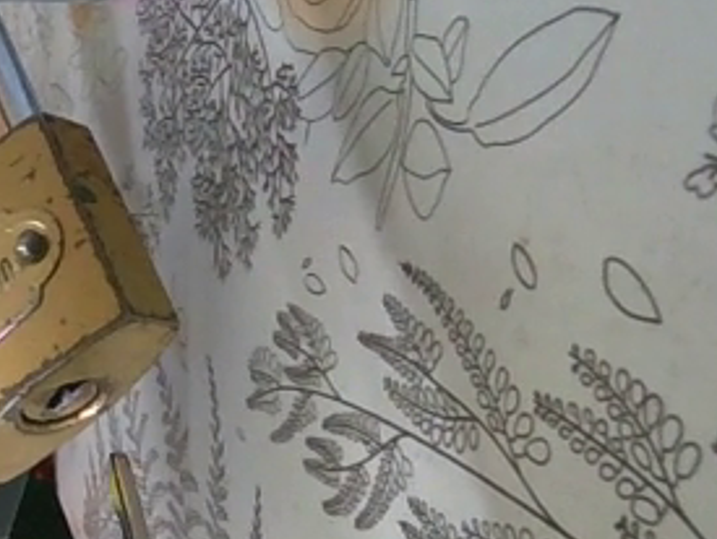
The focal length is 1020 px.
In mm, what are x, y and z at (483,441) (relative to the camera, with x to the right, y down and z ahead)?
(12, 16, 99)

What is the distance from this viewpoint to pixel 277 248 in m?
0.142

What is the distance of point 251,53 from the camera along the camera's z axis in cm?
14.8

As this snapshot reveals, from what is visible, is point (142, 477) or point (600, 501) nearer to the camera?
point (600, 501)

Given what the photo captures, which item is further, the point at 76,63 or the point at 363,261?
the point at 76,63

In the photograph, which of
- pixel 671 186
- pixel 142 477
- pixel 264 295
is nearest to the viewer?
pixel 671 186

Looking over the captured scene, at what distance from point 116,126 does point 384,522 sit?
0.446 ft

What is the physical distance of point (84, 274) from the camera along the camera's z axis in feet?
0.306

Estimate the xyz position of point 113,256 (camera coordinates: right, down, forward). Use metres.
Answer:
(-0.023, -0.001, 0.095)

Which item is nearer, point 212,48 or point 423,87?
point 423,87

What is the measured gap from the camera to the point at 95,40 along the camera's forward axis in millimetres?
238

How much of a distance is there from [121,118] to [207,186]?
0.063m

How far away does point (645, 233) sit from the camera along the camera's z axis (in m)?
0.079

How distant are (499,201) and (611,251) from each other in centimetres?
1.5

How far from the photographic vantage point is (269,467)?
15.0 centimetres

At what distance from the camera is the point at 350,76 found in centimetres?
12.0

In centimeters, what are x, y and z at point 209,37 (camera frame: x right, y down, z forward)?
(-2.4, -3.7, 16.5)

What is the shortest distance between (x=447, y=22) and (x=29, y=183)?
43 millimetres

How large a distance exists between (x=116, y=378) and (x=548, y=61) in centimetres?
5.0

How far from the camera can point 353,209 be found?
0.122 m

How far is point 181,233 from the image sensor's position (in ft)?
0.604

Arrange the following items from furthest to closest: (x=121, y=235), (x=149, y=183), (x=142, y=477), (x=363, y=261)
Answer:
(x=142, y=477)
(x=149, y=183)
(x=363, y=261)
(x=121, y=235)

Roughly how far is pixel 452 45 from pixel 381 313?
0.100 ft
